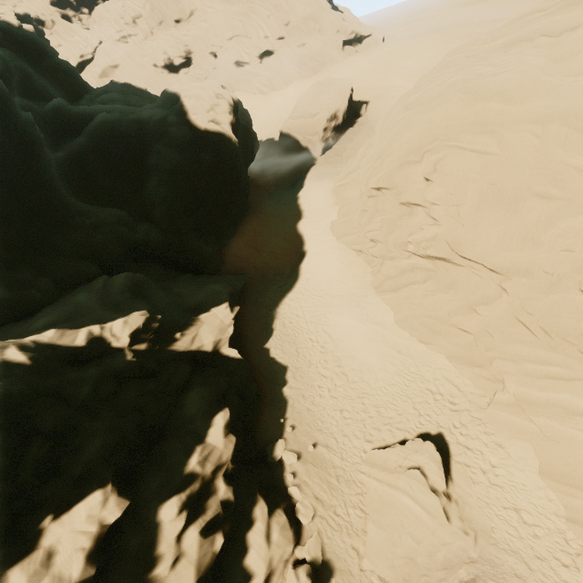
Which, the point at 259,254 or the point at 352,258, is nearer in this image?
the point at 352,258

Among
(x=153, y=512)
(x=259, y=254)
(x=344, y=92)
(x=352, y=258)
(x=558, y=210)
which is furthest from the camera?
(x=344, y=92)

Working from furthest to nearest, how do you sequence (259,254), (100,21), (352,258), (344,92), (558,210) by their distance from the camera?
1. (100,21)
2. (344,92)
3. (259,254)
4. (352,258)
5. (558,210)

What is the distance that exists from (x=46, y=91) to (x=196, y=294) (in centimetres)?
2866

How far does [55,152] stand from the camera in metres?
24.7

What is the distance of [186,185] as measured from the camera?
79.6 ft

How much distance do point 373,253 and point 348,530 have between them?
1401cm

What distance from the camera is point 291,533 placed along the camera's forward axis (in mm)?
11188

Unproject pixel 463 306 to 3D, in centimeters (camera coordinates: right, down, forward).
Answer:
(835, 73, 1417)

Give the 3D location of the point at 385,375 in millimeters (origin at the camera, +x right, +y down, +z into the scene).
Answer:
(5107, 4564, 15789)

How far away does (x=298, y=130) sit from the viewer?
36000mm

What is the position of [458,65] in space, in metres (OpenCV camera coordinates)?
(7.84, -10.62, 13.67)

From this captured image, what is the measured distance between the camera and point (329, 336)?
18969 millimetres

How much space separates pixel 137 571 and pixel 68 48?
79.6m

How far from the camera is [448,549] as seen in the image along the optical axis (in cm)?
1012

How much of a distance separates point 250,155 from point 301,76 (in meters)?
30.7

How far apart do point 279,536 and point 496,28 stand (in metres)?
24.3

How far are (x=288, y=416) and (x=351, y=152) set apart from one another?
30.5 metres

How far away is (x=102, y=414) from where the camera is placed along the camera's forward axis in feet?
36.0

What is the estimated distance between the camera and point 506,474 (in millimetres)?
11438

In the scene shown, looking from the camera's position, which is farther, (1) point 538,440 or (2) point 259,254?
(2) point 259,254

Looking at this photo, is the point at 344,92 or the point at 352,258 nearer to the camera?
the point at 352,258

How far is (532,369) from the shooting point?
11.7m
